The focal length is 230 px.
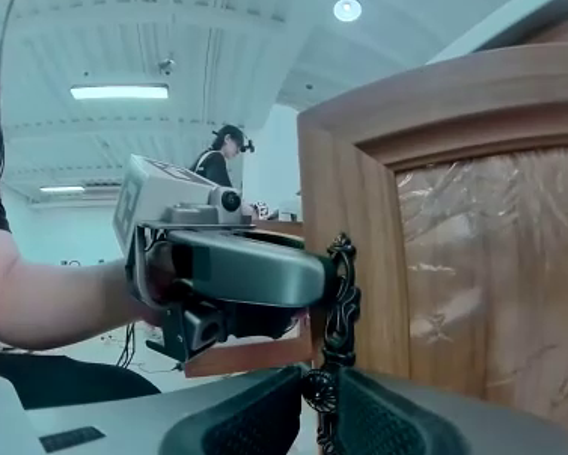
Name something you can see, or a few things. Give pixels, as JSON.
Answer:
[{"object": "dark ornate handle", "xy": [344, 294]}]

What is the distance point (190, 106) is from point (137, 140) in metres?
1.367

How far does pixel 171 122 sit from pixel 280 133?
184.3 cm

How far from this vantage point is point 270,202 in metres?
3.511

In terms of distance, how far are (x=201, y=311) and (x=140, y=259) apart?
0.057 m

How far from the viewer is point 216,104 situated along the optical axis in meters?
3.072

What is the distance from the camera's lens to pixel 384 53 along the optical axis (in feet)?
16.589

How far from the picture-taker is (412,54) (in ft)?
15.944

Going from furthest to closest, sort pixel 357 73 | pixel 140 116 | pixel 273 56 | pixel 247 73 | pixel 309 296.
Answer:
pixel 357 73 > pixel 140 116 > pixel 247 73 > pixel 273 56 > pixel 309 296

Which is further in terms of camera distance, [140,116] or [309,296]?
[140,116]

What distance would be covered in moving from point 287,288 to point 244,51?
290.1 centimetres

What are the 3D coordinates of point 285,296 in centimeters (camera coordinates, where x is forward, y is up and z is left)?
(11.1, -3.4, 0.0)

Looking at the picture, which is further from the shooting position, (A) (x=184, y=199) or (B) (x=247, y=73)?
(B) (x=247, y=73)

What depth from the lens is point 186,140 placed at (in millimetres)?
3797

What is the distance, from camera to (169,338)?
0.545ft

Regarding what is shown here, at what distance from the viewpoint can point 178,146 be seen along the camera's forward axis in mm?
4007

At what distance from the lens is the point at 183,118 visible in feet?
10.829

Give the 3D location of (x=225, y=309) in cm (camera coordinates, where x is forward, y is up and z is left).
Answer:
(16.6, -6.2, 4.6)
